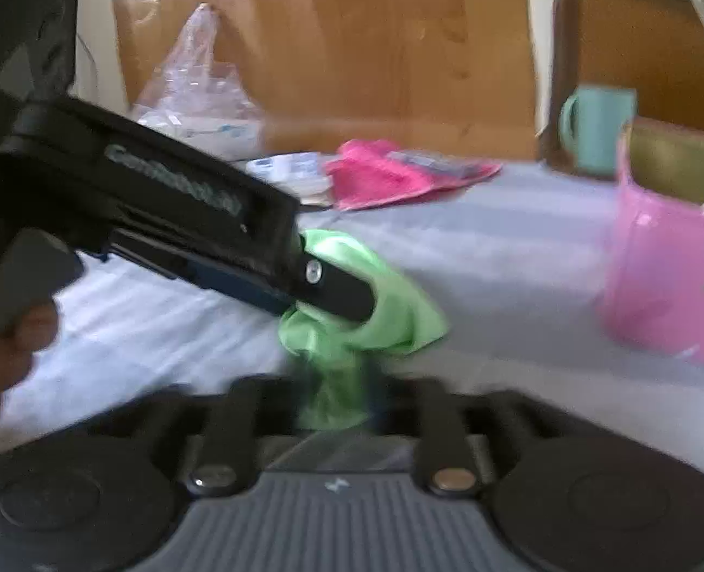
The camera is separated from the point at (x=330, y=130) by 60cm.
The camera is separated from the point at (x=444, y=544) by 4cm.
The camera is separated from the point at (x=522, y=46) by 45cm.
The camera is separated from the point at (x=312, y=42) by 53cm.
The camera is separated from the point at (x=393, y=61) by 51cm.
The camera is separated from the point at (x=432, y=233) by 29cm.
